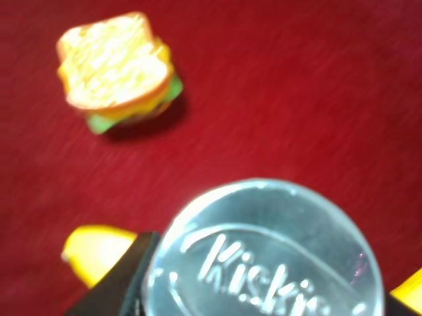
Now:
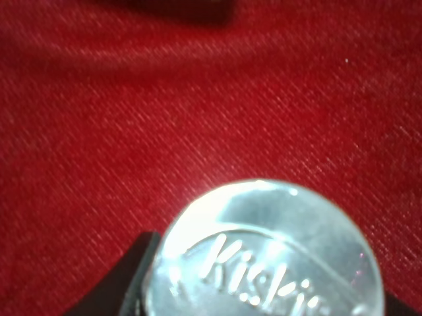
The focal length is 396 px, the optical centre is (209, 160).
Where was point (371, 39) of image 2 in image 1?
[33, 303]
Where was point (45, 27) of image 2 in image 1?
out of view
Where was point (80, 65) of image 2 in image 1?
out of view
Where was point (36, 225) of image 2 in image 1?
out of view
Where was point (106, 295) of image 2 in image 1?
on the gripper
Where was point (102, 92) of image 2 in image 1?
out of view
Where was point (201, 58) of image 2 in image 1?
out of view
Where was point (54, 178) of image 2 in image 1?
out of view
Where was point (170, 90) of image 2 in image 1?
out of view
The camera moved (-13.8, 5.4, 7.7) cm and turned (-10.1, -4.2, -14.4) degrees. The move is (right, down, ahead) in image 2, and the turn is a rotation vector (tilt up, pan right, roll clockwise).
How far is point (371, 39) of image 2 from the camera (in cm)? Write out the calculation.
Match in image 1: (33, 303)
Lens distortion: small
Without the rotation = (33, 303) rotated by (10.1, 4.2, 14.4) degrees = (53, 185)
Parallax in x = 53 - 371 = -318 px
Pixels from centre = 53 - 209 = -156 px
Depth = (focal length · move right - pixels from centre · move ahead) / parallax = (396 · (-13.8) - (-156) · 7.7) / (-318) = (-5464.8 - (-1201.2)) / (-318) = -4263.6 / (-318) = 13.4 cm
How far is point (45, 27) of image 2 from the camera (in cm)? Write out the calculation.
Match in image 1: out of view, so can't triangulate
Depth ≈ 14.5 cm
